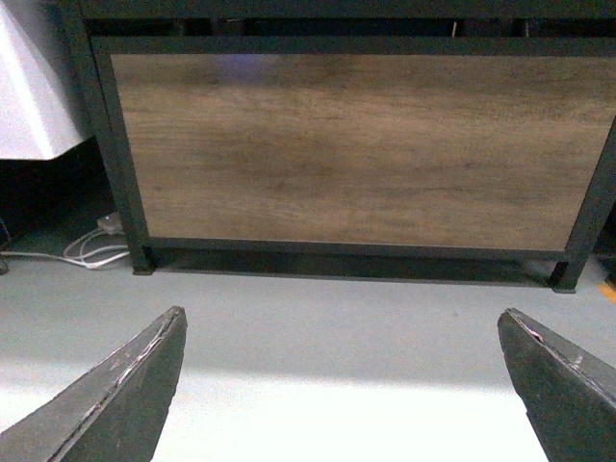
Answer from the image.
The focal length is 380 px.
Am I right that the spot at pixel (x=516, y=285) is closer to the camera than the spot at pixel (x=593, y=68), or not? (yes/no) no
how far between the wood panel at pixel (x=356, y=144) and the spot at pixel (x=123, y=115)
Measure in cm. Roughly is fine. about 45cm
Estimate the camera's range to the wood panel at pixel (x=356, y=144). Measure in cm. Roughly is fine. about 73cm
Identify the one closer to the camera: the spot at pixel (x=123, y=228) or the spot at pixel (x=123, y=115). the spot at pixel (x=123, y=115)
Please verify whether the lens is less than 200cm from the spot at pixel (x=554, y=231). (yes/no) yes
